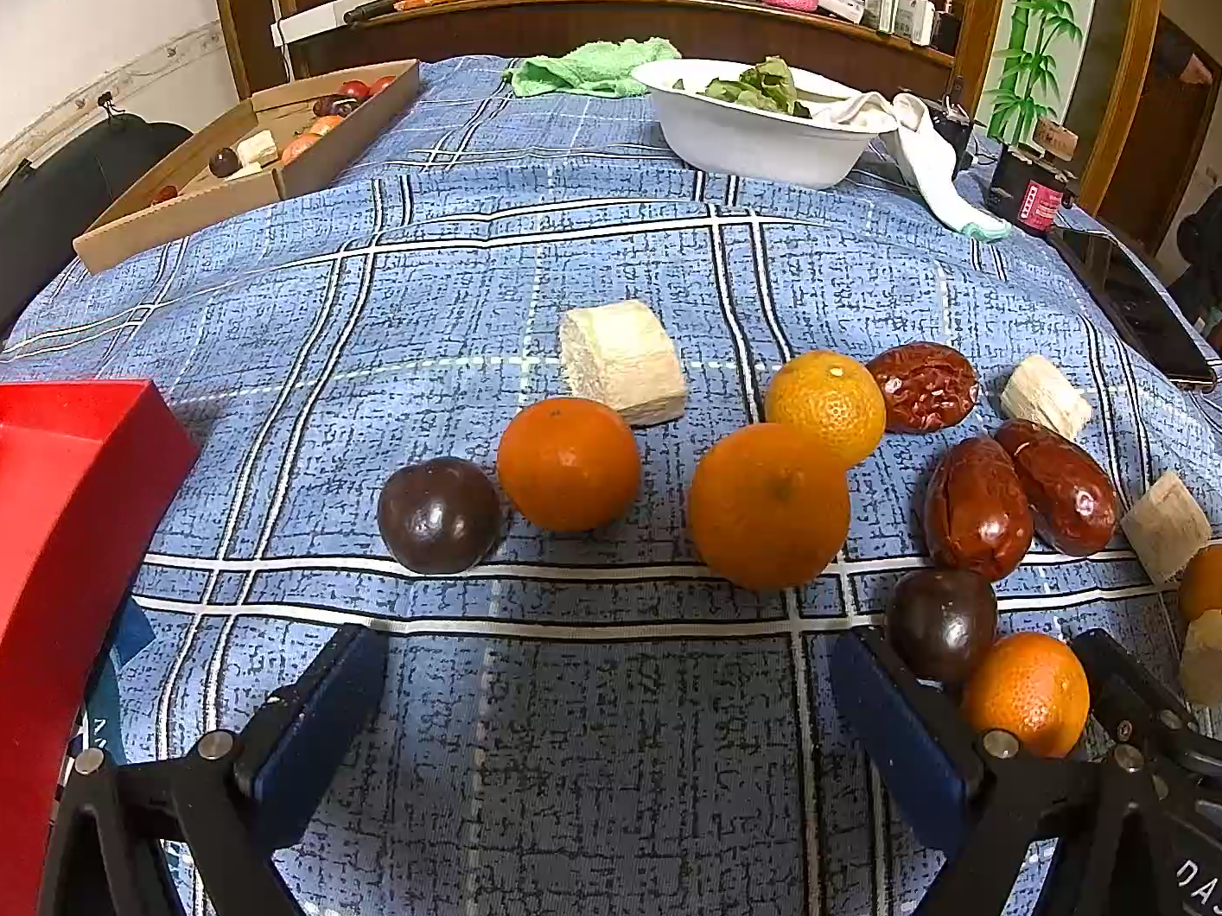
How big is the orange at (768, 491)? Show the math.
Physical size ~ 3.4 cm
Edge pixels: (768, 423), (768, 588)
Apparent size = 588 - 423 = 165 px
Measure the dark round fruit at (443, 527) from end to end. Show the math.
Physical size ~ 2.5 cm
Edge pixels: (427, 461), (454, 572)
Apparent size = sqrt((454 - 427)**2 + (572 - 461)**2) = 114 px
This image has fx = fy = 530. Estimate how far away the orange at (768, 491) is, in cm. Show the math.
Depth = focal length * physical size / apparent size = 530 * 3.4 / 165 = 10.9 cm
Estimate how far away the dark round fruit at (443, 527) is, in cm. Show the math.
Depth = focal length * physical size / apparent size = 530 * 2.5 / 114 = 11.6 cm
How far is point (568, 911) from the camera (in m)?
0.076
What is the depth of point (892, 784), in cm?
7.2
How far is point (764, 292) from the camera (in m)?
0.182
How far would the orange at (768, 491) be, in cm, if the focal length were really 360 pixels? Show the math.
Depth = focal length * physical size / apparent size = 360 * 3.4 / 165 = 7.4 cm
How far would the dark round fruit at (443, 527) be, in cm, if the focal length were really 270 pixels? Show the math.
Depth = focal length * physical size / apparent size = 270 * 2.5 / 114 = 5.9 cm
